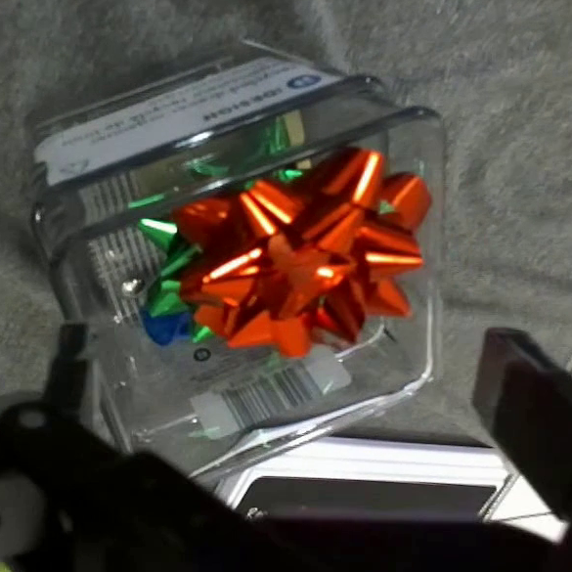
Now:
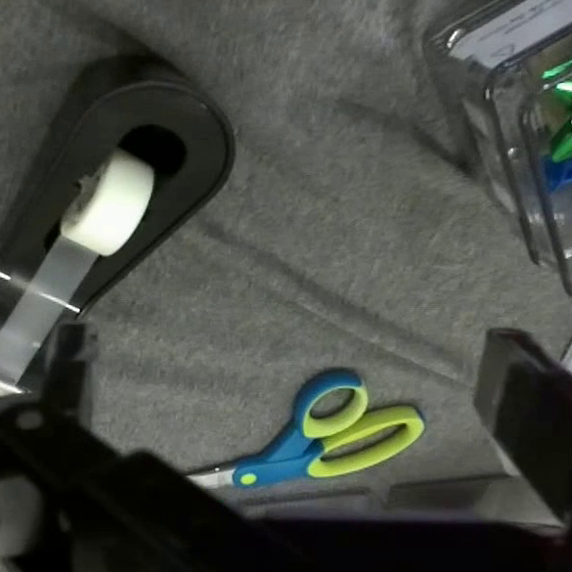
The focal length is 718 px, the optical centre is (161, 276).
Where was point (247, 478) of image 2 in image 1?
out of view
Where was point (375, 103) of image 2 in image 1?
out of view
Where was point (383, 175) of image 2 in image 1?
out of view
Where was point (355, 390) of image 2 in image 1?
out of view
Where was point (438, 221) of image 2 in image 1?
hidden
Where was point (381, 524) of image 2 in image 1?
on the gripper
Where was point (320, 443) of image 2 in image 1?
out of view
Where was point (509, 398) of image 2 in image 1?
on the gripper
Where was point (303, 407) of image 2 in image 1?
out of view
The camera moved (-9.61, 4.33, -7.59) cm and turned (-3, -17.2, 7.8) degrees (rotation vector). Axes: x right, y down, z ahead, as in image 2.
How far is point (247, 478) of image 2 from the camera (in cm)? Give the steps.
Match in image 1: out of view, so can't triangulate
Depth ≈ 46.9 cm
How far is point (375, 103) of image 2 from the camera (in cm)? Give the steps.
Match in image 1: out of view, so can't triangulate
Depth ≈ 33.9 cm
